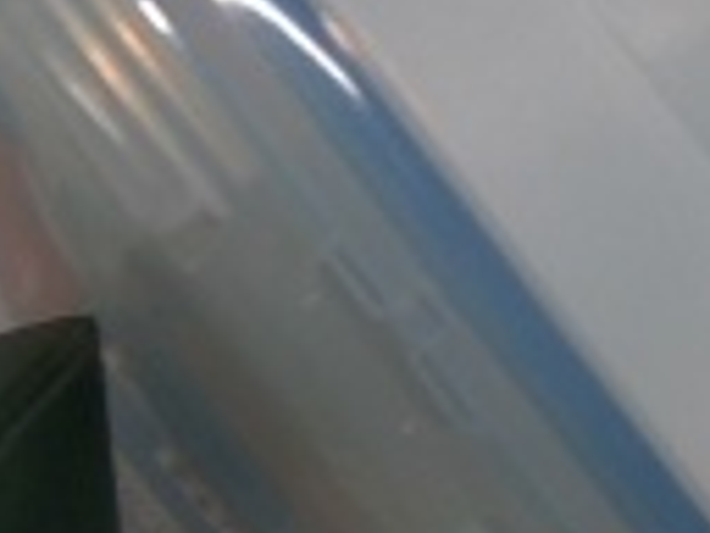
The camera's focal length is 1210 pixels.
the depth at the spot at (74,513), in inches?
It's 3.4 in away.
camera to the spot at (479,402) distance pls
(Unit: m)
Roughly 0.073 m.
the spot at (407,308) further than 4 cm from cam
Yes
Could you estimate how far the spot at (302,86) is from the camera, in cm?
Close to 7.3 cm.
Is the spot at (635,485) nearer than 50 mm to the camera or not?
No
